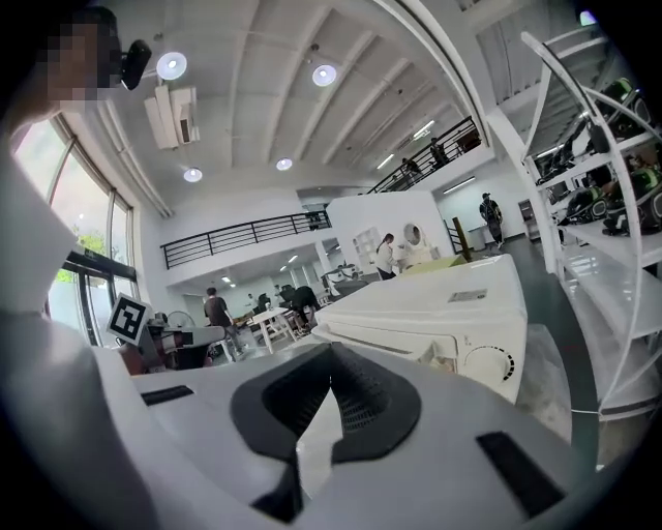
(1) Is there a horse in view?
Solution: No, there's no horse in view.
(2) Of the two, the point at 273,131 and the point seen at 445,312, which is closest to the camera?
Solution: The point seen at 445,312.
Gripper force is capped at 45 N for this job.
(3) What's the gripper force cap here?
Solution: The gripper force is capped at 45 N.
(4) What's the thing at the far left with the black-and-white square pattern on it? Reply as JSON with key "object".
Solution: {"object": "fiducial marker tag"}
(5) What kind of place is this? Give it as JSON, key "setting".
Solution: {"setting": "large indoor workspace with a high ceiling and an upper level with railings"}
(6) How far off is the point at 468,246 from whoever took this picture? No need to be exact.
Solution: 3.6 meters.
(7) Taking 2 meters as the threshold, is the point at 251,230 beyond it from the camera?
Solution: Yep.
(8) How far from the point at 251,230 is the point seen at 445,312? No need to be exact.
Solution: 5.5 meters.
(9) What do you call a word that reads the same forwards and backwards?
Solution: It's called a palindrome.
